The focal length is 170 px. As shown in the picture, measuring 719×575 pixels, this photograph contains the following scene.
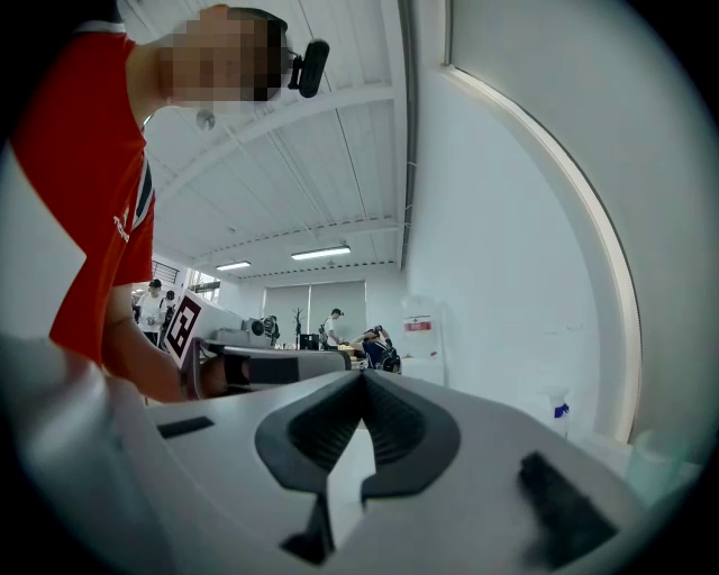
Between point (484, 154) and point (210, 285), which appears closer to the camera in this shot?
point (484, 154)

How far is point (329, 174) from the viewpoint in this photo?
6.318 ft

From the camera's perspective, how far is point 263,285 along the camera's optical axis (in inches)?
189.93

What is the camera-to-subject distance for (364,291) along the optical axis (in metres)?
4.370

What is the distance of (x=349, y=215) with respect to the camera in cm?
272.5

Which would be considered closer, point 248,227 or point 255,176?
point 255,176

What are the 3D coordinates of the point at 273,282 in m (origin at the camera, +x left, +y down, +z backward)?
(2.679, -0.149, -4.808)

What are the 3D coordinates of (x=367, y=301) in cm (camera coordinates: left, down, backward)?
(-15.7, 36.3, -429.3)

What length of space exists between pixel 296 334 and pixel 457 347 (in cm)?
429.7

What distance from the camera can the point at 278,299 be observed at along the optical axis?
15.411ft

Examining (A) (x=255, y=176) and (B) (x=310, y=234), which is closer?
(A) (x=255, y=176)

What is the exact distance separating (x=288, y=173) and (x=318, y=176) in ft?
1.304

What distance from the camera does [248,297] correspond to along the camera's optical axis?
4.820m

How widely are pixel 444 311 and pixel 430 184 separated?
1036mm

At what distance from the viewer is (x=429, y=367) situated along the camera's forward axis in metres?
1.057

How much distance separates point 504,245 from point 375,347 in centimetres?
185.2

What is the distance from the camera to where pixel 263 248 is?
324.7 cm

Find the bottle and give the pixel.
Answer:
(558, 413)
